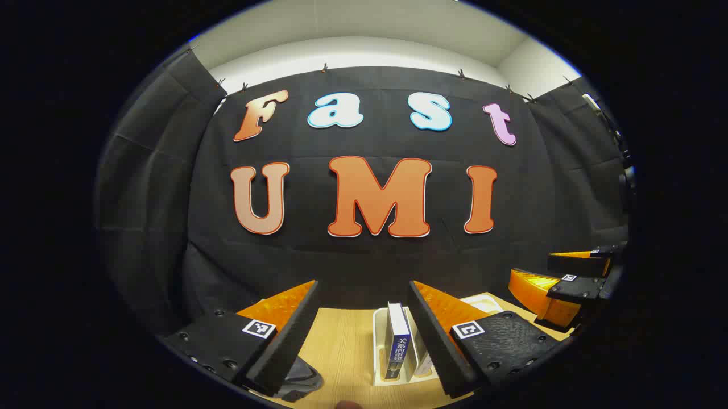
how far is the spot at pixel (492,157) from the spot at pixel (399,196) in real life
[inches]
19.0 in
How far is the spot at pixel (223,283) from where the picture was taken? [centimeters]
66.4 cm
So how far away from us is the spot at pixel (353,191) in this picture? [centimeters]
60.9 cm
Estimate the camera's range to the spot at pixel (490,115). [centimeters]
60.1 cm
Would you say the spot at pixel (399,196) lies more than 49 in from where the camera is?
No
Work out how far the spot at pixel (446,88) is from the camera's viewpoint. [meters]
0.616 m
